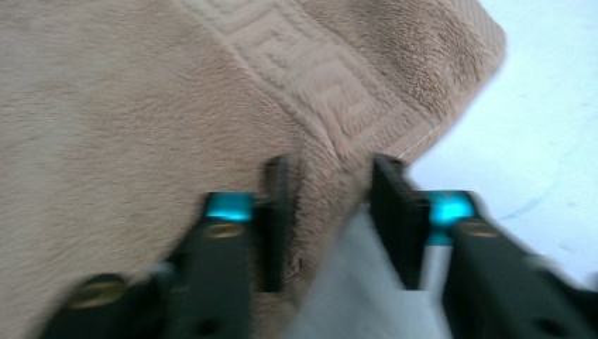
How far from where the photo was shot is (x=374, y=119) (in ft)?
0.342

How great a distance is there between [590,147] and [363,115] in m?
0.088

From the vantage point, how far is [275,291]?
3.19 inches

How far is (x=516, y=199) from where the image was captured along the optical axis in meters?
0.108

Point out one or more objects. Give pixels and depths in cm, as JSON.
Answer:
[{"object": "towel", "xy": [141, 106], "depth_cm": 13.0}]

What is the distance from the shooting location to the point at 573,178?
0.109 meters

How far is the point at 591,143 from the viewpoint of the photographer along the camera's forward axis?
11.5 cm

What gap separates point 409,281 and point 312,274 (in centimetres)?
3.5

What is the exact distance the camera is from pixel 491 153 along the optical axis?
11.5 cm

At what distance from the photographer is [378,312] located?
0.095m

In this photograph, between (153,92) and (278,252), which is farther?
(153,92)

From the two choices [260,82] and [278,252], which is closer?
[278,252]

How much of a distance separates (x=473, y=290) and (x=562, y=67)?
127 mm

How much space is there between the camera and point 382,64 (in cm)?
12.9

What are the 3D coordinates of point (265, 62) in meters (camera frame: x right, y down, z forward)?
(-0.014, -0.048, 0.136)

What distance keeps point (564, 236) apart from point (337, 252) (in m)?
0.076

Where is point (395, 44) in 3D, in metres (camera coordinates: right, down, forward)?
(0.041, -0.053, 0.128)

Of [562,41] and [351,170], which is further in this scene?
[562,41]
